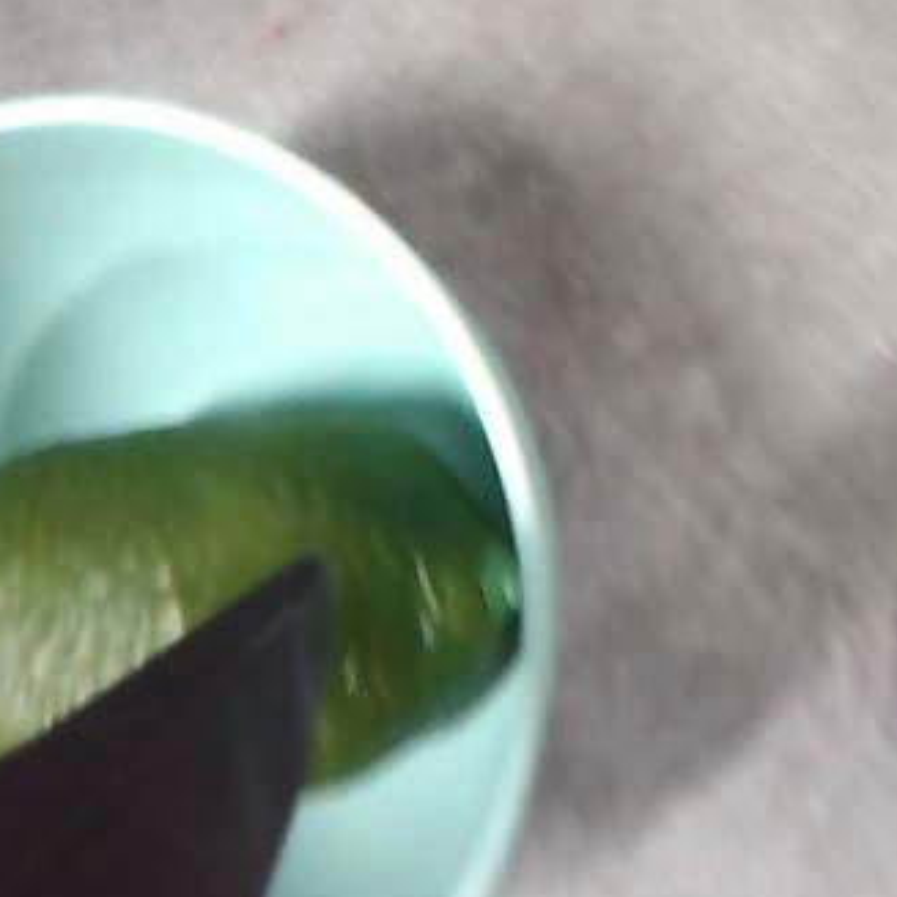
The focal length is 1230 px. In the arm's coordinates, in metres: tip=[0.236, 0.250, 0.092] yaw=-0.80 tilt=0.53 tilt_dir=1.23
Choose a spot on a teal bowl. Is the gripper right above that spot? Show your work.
Teal bowl: at (69, 267)
Going straight down, the gripper lands at: (720, 539)
Offset right in the image ≈ -0.092 m
Offset up in the image ≈ 0.039 m
Image right, in the arm's axes = (cos(yaw), sin(yaw)) = (cos(-0.80), sin(-0.80)) = (0.697, -0.717)
Image up, in the arm's axes = (-sin(yaw), cos(yaw)) = (0.717, 0.697)
Move = offset right × image right + offset up × image up = -0.092 × (0.697, -0.717) + 0.039 × (0.717, 0.697) = (-0.036, 0.093) m
Goal = tip + move = (0.236, 0.250) + (-0.036, 0.093) = (0.200, 0.343) m
Distance to move = √((-0.036)² + 0.093²) = 0.100 m
Lined up (within 0.02 m)? 0.100 ≥ 0.02, so no
